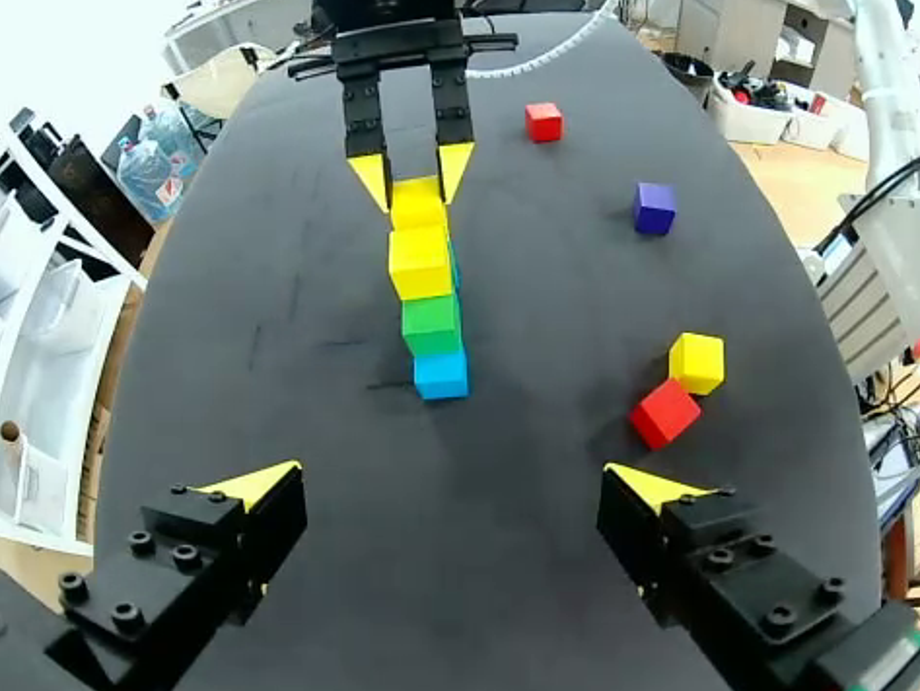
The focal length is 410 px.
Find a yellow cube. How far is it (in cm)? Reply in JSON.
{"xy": [421, 271], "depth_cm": 21.8}
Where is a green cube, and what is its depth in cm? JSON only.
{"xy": [428, 320], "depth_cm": 23.1}
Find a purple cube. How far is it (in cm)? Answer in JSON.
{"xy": [654, 199], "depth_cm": 29.3}
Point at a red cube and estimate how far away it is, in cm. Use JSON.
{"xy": [668, 409], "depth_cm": 21.4}
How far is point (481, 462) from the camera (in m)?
0.25
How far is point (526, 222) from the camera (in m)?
0.34
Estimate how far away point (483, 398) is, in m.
0.27
